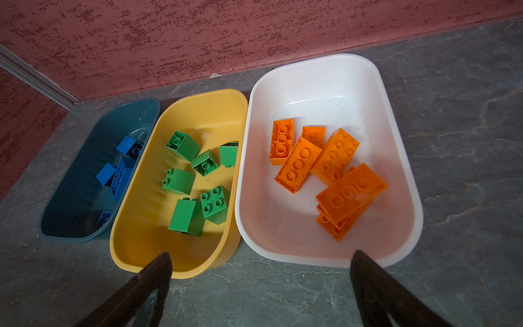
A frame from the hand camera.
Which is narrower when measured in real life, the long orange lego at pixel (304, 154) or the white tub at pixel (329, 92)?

the long orange lego

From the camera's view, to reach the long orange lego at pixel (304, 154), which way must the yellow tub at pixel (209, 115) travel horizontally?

right

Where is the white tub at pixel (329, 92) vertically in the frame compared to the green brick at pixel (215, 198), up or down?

up

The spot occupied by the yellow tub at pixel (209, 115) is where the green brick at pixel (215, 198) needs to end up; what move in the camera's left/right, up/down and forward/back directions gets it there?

left 33 mm, up 121 mm, forward 101 mm

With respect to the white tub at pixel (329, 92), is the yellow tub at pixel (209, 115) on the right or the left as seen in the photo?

left

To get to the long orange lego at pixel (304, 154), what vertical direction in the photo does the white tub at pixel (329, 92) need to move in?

down

